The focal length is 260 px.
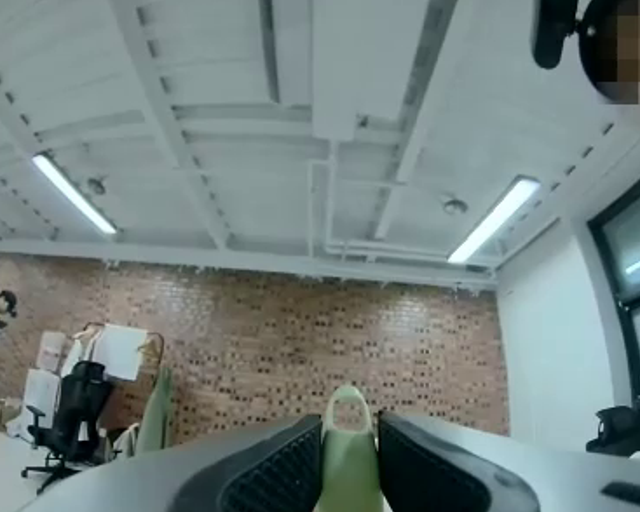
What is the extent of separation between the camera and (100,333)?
215.2 cm

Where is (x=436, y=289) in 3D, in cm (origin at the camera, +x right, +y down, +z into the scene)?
(138.6, 39.2, 291.8)

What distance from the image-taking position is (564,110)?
1.29 m

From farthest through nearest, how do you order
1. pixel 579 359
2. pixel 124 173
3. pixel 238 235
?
pixel 238 235, pixel 124 173, pixel 579 359

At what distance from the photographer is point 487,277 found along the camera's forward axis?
2885 millimetres

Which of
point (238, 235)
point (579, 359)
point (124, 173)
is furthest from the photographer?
point (238, 235)

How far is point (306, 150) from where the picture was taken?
6.667ft

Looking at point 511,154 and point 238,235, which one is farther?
point 238,235

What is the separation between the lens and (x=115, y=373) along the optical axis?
197.2 centimetres

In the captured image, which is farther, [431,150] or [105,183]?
[105,183]

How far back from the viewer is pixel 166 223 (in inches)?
118.23

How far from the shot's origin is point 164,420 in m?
1.88

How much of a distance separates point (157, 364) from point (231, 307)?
94.7 centimetres

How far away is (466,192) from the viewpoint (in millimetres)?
2173

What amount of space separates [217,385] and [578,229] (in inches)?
148.32

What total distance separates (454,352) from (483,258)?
1109 millimetres

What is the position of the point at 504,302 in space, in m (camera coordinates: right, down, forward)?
(2.194, 0.519, 2.663)

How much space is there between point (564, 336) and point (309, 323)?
8.179 feet

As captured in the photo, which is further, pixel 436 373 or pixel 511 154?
pixel 436 373

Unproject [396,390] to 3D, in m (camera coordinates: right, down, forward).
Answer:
(0.758, 1.353, 2.349)

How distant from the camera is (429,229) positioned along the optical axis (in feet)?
8.86

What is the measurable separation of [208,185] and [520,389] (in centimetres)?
383.5

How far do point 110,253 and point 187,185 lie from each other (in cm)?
192.5
